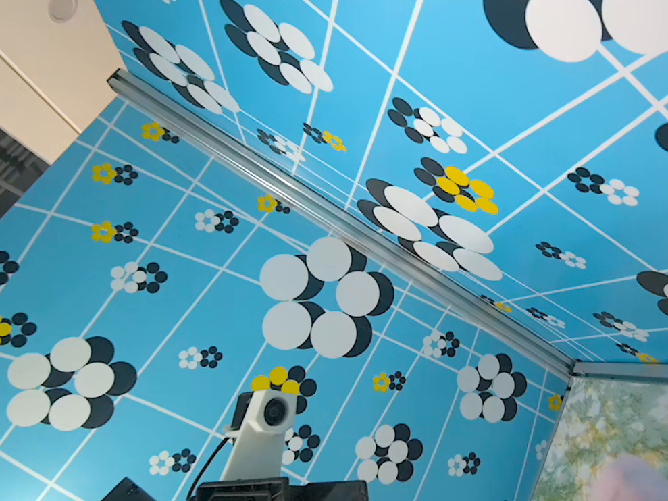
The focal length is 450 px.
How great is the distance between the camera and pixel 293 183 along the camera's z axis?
2.884 ft

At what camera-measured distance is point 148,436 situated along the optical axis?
82.1cm

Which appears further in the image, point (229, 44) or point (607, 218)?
point (229, 44)

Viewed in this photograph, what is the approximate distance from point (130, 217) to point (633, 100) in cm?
79.3

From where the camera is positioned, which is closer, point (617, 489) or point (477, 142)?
point (617, 489)

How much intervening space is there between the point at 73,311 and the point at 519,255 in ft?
2.224

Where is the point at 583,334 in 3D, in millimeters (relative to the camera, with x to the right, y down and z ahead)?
(425, 139, 698)

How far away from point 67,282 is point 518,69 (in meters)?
0.758

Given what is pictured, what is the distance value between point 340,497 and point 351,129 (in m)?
0.544

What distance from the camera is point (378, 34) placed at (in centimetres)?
41.7

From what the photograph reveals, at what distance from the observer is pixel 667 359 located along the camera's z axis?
1.902 feet

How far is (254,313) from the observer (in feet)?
2.827

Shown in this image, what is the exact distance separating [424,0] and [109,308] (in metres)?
0.693

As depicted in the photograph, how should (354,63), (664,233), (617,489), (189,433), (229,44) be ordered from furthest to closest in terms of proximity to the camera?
(189,433), (229,44), (354,63), (664,233), (617,489)

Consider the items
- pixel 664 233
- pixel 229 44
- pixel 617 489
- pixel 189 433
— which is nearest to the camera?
pixel 617 489

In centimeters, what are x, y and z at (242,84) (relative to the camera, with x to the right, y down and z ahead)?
(-11.2, -21.3, 68.7)

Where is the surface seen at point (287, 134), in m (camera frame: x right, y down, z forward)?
(-0.059, -0.165, 0.739)

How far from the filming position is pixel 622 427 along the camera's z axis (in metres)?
0.594

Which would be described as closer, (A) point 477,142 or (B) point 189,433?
(A) point 477,142

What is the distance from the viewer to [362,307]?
34.35 inches

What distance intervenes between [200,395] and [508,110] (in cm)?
66.4

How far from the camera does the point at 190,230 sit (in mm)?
881

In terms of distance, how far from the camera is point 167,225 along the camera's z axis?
0.880 m
